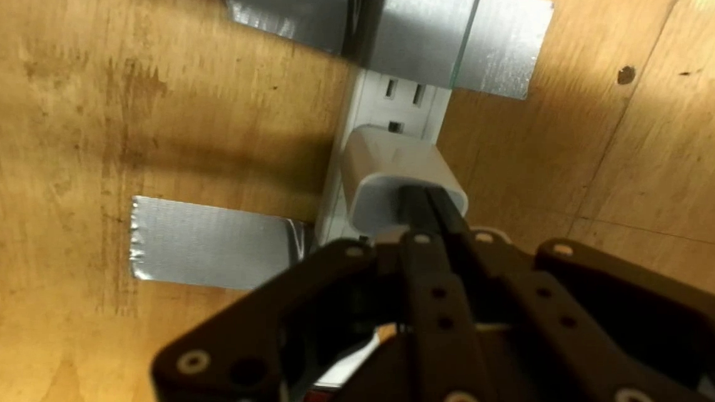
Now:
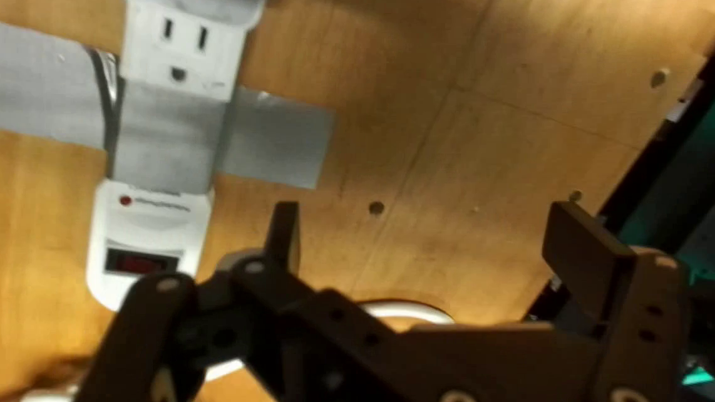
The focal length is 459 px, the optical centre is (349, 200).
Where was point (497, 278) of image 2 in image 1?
hidden
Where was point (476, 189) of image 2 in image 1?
hidden
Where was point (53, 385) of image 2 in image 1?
out of view
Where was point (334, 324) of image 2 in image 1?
on the gripper
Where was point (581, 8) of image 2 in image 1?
[690, 141]
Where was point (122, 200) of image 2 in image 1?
hidden
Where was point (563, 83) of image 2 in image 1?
[679, 203]
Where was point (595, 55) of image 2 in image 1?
[707, 177]
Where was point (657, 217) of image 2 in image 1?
out of view
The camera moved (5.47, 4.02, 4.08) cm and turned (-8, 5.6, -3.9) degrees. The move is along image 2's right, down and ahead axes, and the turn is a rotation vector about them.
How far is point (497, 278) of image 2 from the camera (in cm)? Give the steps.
Match in image 1: hidden, so can't triangulate
Depth by eye ~ 33.2 cm
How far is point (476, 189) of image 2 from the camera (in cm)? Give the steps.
Match in image 1: hidden, so can't triangulate
Depth by eye ~ 28.7 cm
